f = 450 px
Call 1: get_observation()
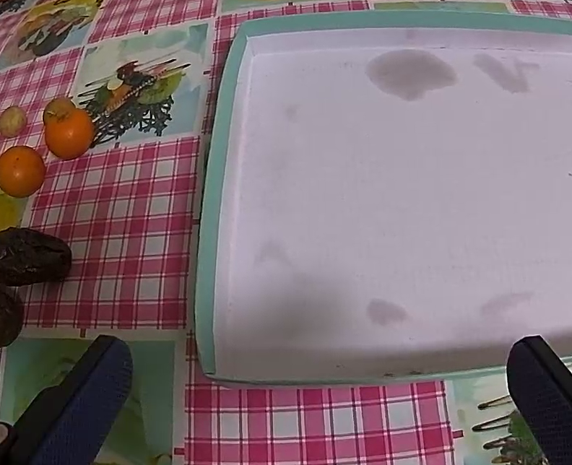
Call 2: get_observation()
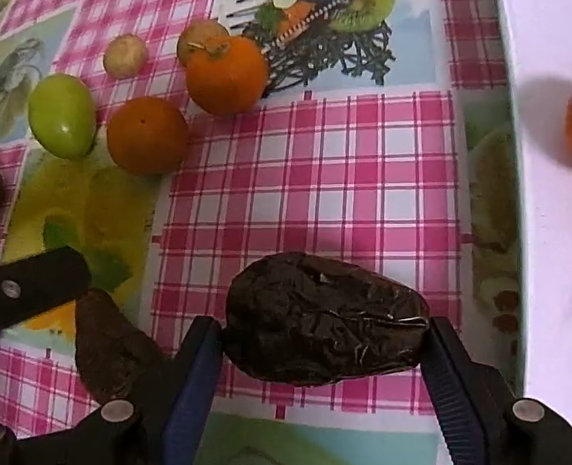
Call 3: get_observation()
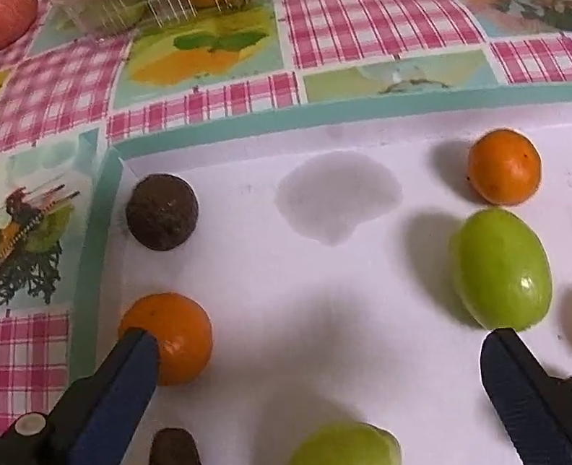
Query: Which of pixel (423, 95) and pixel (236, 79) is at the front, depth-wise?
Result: Pixel (423, 95).
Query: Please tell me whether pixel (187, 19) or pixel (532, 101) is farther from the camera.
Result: I think pixel (187, 19).
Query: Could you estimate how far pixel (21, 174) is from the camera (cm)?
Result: 26 centimeters from the camera.
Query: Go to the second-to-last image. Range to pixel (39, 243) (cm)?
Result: Roughly 21 centimeters from the viewpoint.
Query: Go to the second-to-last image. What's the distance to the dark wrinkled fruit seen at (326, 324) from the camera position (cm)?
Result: Roughly 10 centimeters.
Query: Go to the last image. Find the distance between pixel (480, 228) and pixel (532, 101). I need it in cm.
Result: Approximately 10 centimeters.
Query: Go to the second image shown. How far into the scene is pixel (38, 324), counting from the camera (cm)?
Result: 20 centimeters.
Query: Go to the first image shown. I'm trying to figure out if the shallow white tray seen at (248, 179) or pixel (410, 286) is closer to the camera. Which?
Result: Pixel (410, 286) is closer.
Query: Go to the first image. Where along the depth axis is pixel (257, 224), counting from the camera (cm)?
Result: Maybe 24 centimeters.
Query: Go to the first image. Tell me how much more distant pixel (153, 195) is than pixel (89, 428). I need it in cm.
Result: It's 18 centimeters farther away.
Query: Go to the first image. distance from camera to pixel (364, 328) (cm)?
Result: I'd estimate 20 centimeters.
